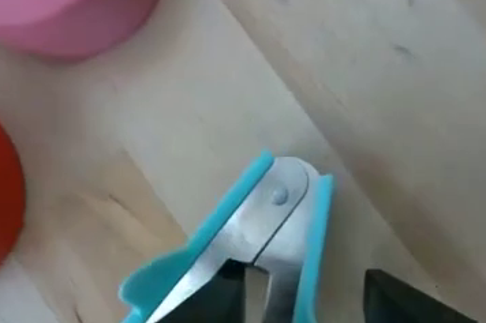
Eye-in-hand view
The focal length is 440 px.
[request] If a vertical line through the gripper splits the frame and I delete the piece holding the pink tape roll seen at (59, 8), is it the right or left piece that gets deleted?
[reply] left
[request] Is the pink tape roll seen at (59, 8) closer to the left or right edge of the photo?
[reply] left
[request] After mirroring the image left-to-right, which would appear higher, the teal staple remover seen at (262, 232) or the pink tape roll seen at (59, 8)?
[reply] the pink tape roll
